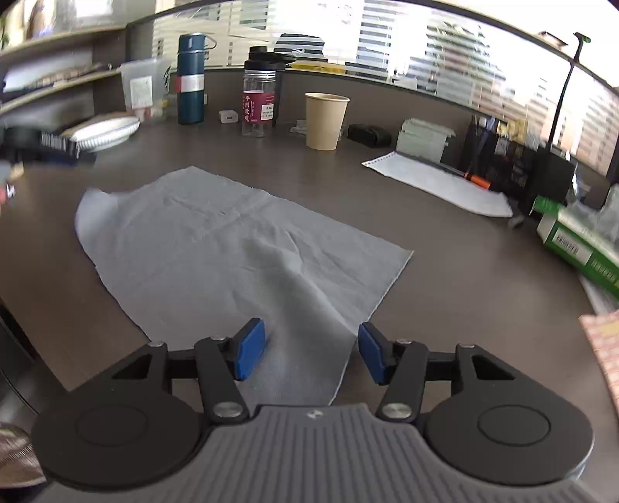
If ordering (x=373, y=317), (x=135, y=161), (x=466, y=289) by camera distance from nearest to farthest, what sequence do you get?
(x=373, y=317)
(x=466, y=289)
(x=135, y=161)

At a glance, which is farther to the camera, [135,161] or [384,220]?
[135,161]

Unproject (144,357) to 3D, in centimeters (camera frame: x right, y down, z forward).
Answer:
(-5.3, 3.2, 7.6)

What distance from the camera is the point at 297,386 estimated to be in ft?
0.466

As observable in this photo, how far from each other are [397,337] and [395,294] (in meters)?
0.041

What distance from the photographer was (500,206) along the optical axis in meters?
0.378

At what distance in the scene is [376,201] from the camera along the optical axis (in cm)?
33.0

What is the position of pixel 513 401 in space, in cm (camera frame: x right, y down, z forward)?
(4.8, 3.5, 5.0)

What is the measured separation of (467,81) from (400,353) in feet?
2.009

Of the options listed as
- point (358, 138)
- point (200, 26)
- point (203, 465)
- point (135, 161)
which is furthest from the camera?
point (200, 26)

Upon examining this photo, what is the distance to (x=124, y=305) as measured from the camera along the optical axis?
169mm

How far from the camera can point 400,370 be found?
74 mm

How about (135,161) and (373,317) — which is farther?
(135,161)

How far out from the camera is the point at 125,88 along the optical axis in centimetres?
52.4

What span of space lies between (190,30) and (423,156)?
2.539 feet

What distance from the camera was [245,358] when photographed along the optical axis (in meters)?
0.097

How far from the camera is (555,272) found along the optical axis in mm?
258

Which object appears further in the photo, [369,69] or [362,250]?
[369,69]

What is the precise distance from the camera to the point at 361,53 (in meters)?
0.501

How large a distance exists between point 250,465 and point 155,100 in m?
0.796

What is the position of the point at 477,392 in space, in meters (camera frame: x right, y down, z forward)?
(0.041, 0.033, 0.057)

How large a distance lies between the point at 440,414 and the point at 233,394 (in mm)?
48

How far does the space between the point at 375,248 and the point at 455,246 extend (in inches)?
3.76
